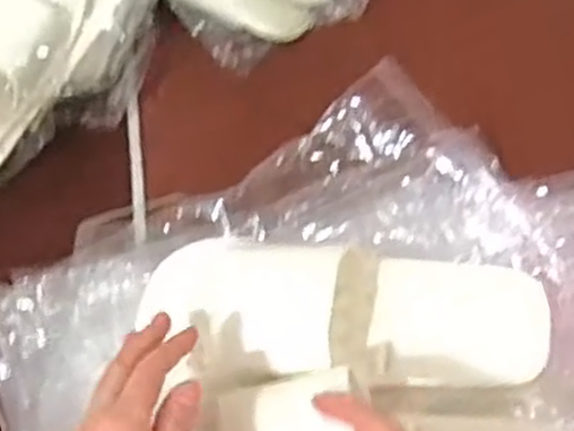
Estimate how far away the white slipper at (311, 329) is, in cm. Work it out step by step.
Edges: (138, 311), (551, 311)
Physical span parallel to the image plane ≈ 27.7 cm
Span in the image = 551 − 138 = 413 px
Focal length ≈ 810 px
Distance = focal length × physical span / span in the image = 810 × 27.7 / 413 = 54.3 cm
